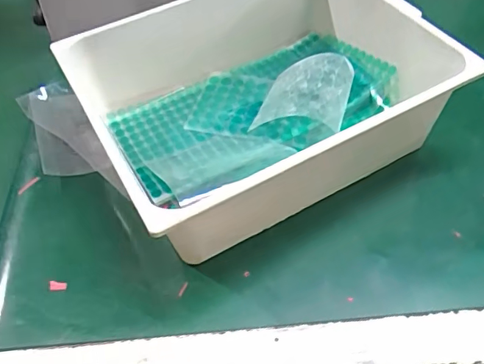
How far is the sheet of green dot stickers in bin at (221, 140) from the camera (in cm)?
56.8
